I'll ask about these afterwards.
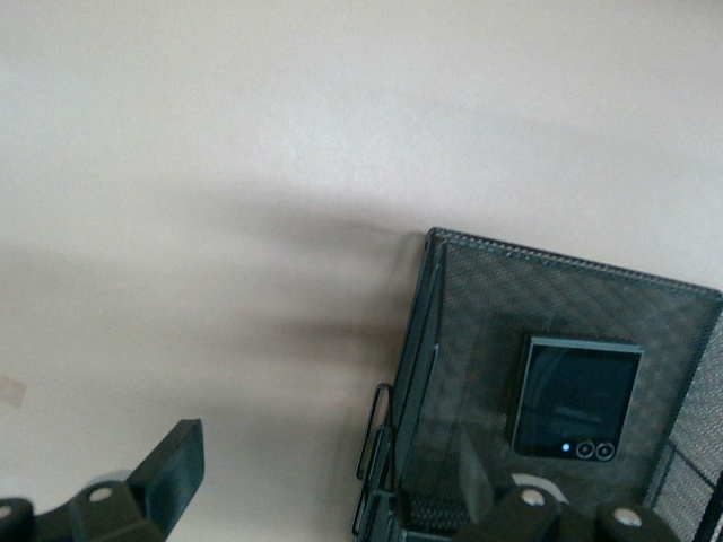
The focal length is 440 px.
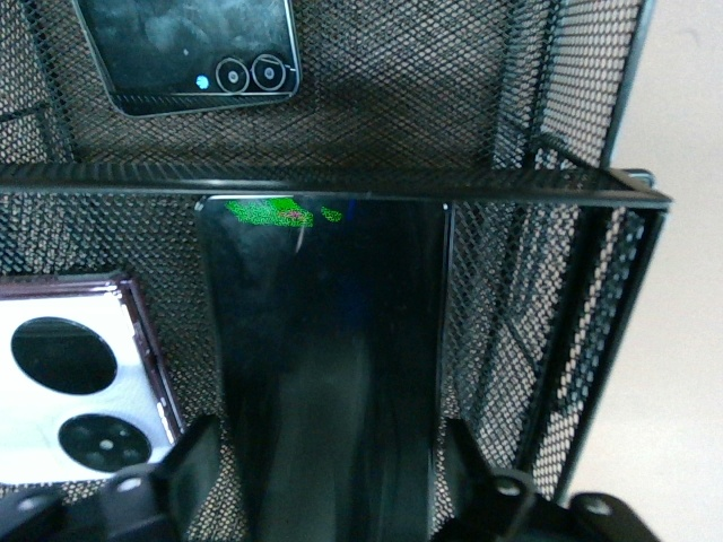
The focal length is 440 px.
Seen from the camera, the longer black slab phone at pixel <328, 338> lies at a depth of 15.0 cm.
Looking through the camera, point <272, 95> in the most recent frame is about 15.9 cm away.
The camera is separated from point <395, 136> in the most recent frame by 24.2 cm.
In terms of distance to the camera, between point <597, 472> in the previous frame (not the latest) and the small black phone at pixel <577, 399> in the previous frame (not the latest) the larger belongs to point <597, 472> in the previous frame (not the latest).
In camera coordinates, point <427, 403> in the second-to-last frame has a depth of 36.3 cm.
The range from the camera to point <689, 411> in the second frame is 34.7 cm.
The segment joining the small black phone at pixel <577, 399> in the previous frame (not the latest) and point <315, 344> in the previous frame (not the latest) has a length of 19.4 cm.
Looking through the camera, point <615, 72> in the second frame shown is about 12.0 cm away.
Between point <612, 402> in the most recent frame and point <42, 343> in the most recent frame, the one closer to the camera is point <42, 343> in the most recent frame.
